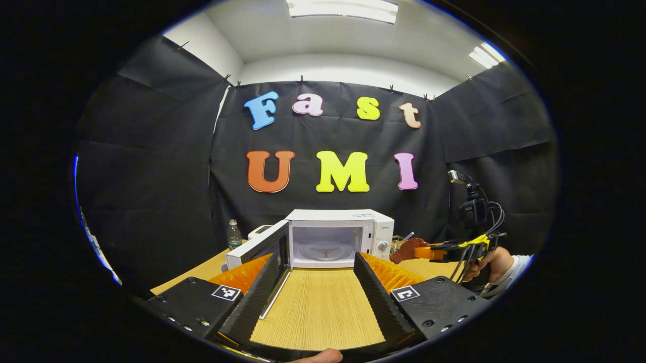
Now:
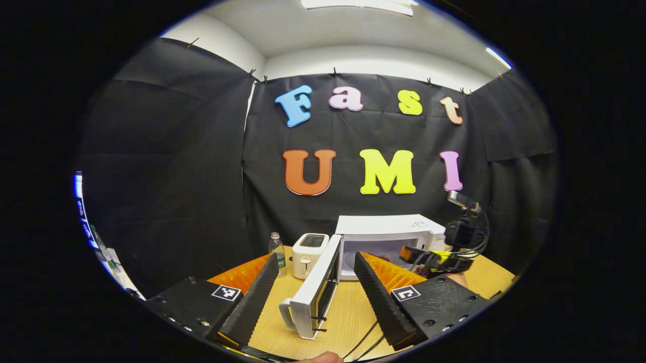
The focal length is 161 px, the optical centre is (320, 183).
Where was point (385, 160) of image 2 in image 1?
[340, 161]
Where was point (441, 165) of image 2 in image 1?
[395, 165]
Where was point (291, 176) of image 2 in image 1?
[253, 175]
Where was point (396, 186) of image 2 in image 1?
[350, 184]
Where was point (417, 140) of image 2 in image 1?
[372, 143]
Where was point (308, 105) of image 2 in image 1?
[273, 110]
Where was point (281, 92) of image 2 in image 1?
[251, 97]
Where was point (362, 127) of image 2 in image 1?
[320, 131]
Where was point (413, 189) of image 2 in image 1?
[366, 188]
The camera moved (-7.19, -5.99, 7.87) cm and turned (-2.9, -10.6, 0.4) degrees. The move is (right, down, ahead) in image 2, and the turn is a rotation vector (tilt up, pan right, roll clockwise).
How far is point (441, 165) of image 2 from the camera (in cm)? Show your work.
Match in image 1: (395, 165)
Lens distortion: too large to triangulate
Depth ≈ 78.9 cm
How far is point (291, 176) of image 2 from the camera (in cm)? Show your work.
Match in image 1: (253, 175)
Lens distortion: small
Without the rotation = (253, 175) rotated by (2.9, 10.6, -0.4) degrees = (286, 168)
Disparity in y = 168 - 176 = -8 px, too small to triangulate
Depth ≈ 90.8 cm
